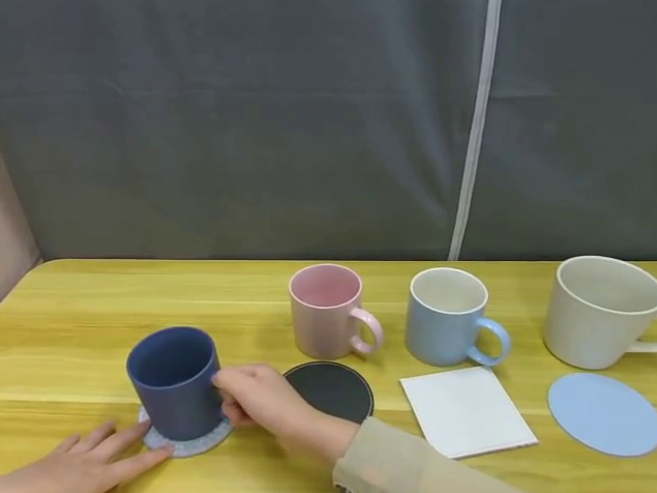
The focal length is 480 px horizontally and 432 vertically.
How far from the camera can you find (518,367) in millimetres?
533

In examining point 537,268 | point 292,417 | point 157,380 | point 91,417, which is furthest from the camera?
point 537,268

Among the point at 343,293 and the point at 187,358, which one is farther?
the point at 343,293

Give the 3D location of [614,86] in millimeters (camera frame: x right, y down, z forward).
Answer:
(328, -204, 563)

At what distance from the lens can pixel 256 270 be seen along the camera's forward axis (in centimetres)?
70.6

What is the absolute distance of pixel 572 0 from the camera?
20.48 inches

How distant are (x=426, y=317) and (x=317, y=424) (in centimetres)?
18.8

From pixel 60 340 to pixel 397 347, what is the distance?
1.358ft

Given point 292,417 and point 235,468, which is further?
point 235,468

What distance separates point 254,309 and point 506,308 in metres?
0.320

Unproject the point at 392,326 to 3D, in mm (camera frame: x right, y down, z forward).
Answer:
(79, 111, 601)

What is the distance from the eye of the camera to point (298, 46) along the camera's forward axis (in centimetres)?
54.5

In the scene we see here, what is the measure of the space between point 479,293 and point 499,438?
15.5 cm

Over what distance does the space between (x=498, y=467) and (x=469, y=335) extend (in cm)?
14.0

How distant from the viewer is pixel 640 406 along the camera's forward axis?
0.484 meters

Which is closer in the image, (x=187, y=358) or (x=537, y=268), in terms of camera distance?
(x=187, y=358)

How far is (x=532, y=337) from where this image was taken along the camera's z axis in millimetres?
570

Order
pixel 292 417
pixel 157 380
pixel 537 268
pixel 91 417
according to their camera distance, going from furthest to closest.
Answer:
pixel 537 268 → pixel 91 417 → pixel 157 380 → pixel 292 417

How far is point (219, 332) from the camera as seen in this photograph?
0.598 metres

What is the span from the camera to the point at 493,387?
1.669 ft

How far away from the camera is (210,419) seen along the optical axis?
0.462 metres

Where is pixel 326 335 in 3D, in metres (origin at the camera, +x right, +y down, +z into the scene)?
(-0.003, 0.109, 0.534)

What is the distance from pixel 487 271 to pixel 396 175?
20.4 cm
